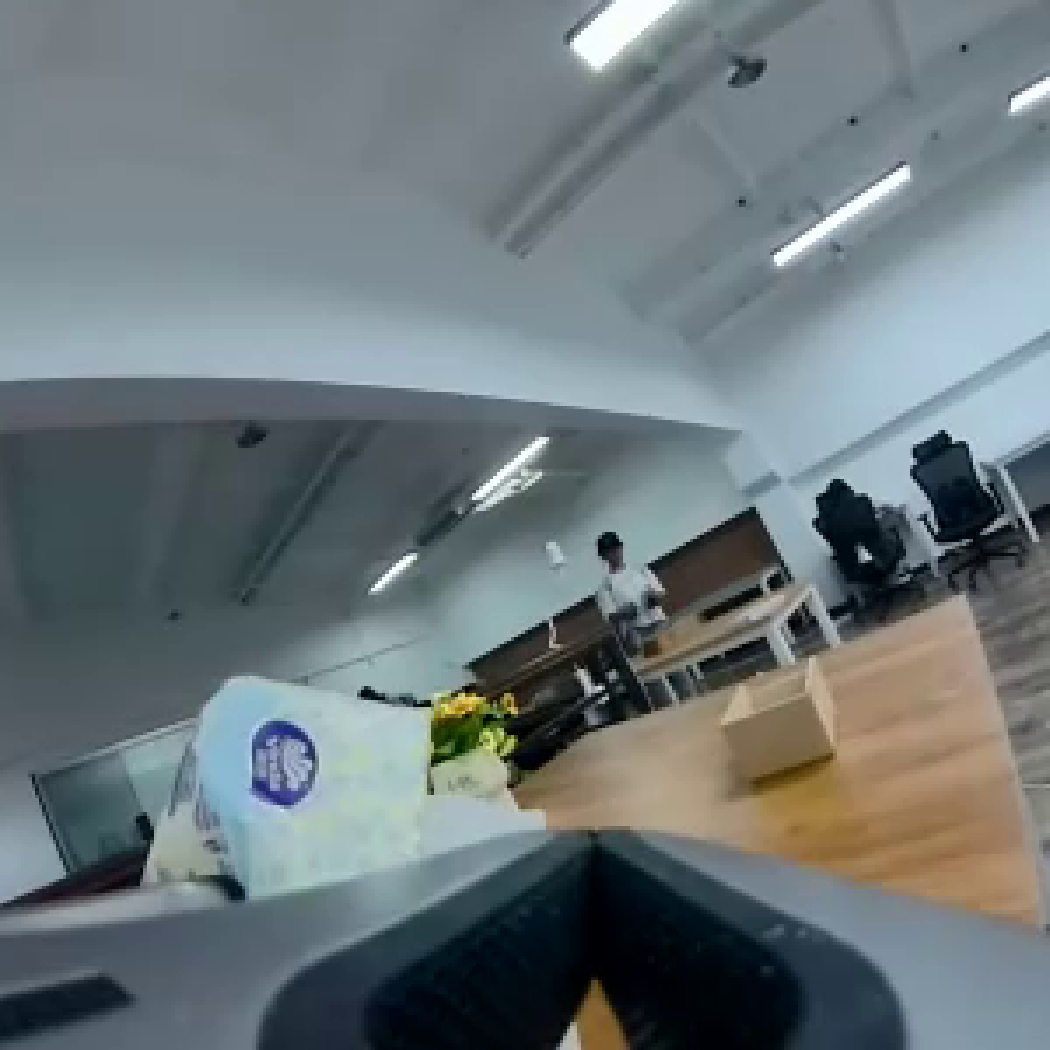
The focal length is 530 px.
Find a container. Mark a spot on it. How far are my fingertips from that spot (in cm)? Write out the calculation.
Where the fingertips would meet: at (557, 819), depth ≈ 10.7 cm
Container: at (778, 726), depth ≈ 59.4 cm
Forward = object depth - fingertip depth = 59.4 - 10.7 = 48.7 cm
Right of the fingertips ≈ 23.1 cm
Down from the fingertips ≈ 13.1 cm
Total distance = √(forward² + right² + down²) = √(48.7² + 23.1² + 13.1²) = 55.5 cm
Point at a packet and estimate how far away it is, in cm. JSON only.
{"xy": [309, 785], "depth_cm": 13.5}
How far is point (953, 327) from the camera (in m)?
4.130
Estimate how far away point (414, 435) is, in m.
5.003
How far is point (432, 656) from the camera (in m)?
6.877
